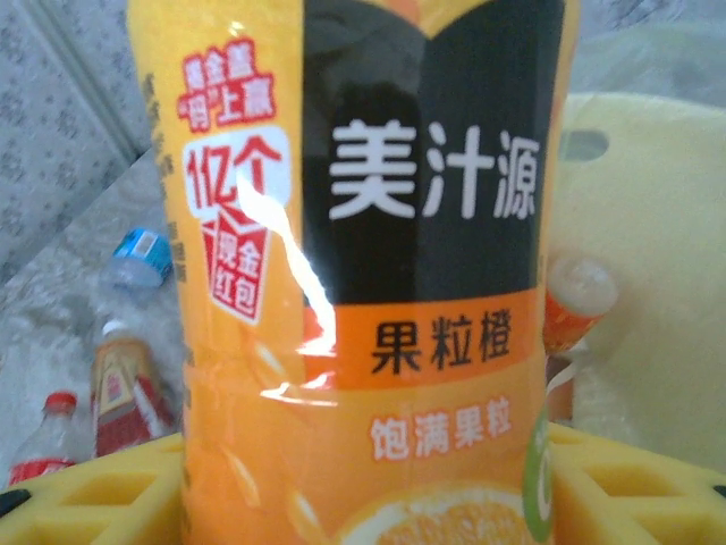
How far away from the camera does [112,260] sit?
575 mm

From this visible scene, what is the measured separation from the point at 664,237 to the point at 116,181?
0.826 meters

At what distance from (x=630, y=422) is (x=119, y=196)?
0.806 m

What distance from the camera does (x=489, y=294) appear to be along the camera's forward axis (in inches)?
2.34

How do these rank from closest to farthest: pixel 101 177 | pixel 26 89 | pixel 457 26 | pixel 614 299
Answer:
pixel 457 26
pixel 614 299
pixel 26 89
pixel 101 177

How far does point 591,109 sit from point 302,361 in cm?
32.0

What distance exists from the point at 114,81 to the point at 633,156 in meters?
0.779

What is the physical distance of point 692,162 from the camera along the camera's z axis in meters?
0.294

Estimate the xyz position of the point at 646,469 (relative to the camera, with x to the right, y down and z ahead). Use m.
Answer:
(0.044, 0.031, 0.069)

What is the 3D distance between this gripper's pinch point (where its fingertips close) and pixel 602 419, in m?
0.437

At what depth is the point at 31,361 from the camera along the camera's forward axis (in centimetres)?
56.9

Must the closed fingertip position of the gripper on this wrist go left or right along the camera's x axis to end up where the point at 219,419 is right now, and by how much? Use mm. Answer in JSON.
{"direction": "left", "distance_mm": 20}

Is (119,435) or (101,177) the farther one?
(101,177)

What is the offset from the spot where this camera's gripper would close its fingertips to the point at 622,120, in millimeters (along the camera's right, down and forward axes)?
(176, -140, 208)

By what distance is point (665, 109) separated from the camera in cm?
28.6

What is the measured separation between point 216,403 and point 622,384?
48.7 cm

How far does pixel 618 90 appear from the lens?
291 millimetres

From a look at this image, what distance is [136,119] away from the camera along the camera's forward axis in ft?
2.592

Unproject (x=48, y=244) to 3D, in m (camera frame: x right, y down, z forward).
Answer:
(-0.507, -0.045, 0.703)

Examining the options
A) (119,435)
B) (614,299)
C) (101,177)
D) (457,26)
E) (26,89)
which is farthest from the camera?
(101,177)

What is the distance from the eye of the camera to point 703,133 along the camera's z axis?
281 millimetres

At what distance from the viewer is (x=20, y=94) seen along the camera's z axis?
26.17 inches

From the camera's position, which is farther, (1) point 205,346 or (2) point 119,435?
(2) point 119,435

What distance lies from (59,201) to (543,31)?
901 mm

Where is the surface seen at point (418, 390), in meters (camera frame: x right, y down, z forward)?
(0.007, 0.015, 0.055)

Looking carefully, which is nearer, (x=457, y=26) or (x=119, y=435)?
(x=457, y=26)

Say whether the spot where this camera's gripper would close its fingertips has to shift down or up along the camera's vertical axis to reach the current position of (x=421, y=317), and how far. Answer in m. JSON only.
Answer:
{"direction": "up", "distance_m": 0.030}
